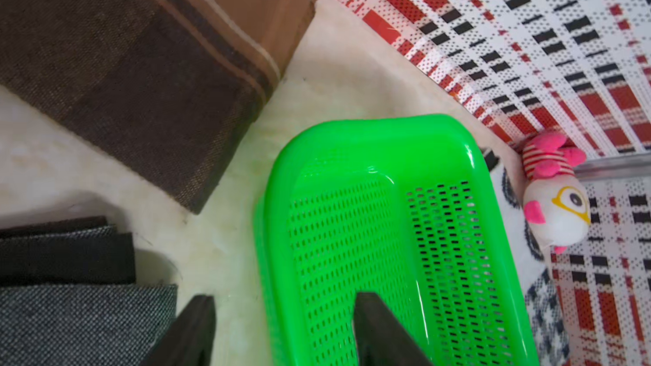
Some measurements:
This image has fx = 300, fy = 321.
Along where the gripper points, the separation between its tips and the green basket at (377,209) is 0.212 meters.
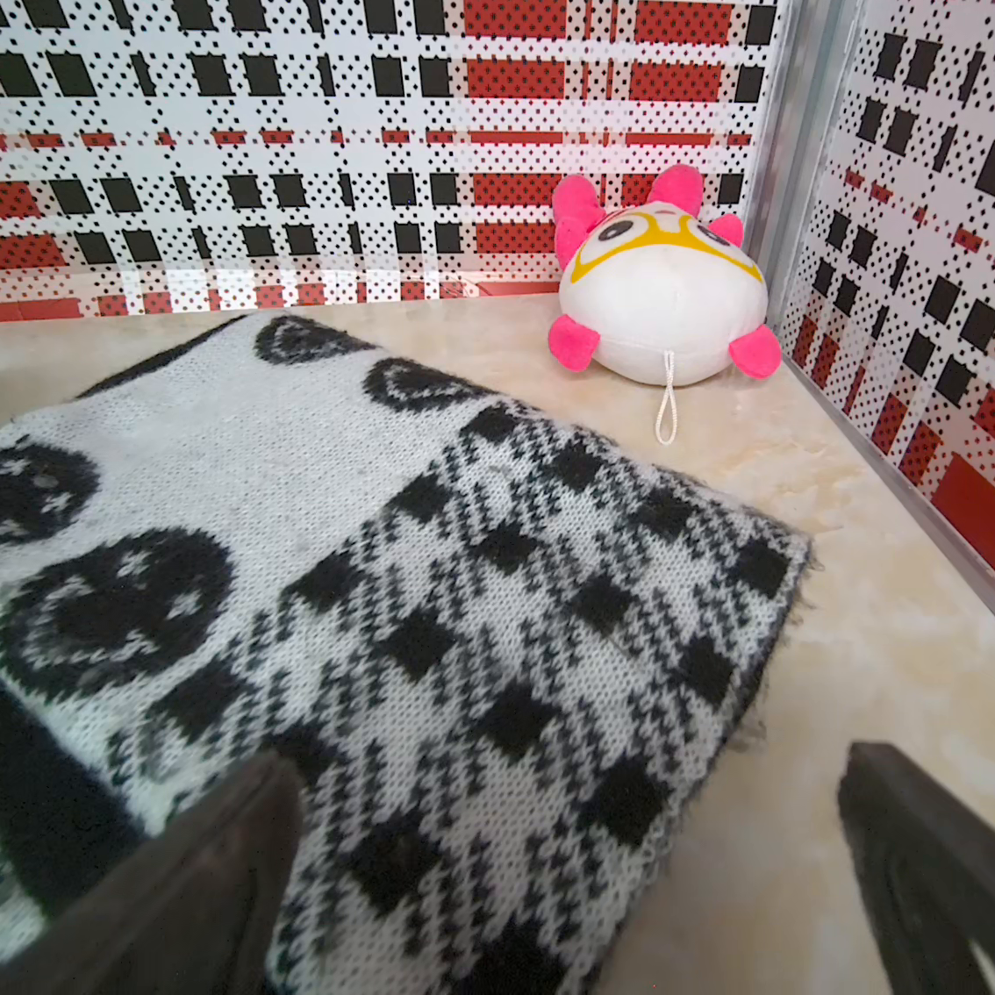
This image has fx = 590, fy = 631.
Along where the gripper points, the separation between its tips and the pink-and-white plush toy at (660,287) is 0.273 meters.
